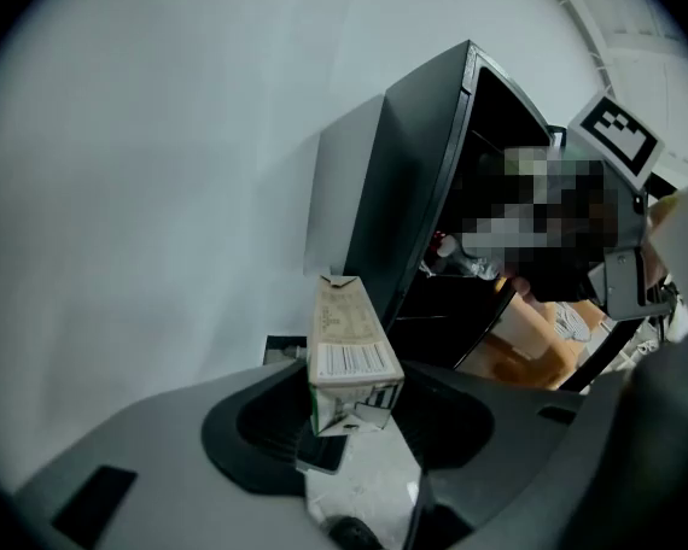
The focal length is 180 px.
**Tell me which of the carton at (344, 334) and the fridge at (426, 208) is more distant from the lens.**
That would be the fridge.

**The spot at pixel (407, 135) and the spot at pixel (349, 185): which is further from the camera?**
The farther one is the spot at pixel (349, 185).

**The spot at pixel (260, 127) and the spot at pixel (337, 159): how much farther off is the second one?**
About 16.1 cm.

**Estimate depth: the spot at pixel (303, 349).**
About 76.6 cm.

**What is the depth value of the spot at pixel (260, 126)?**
I'd say 35.8 cm.

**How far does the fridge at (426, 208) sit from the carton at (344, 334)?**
Close to 29.6 cm.

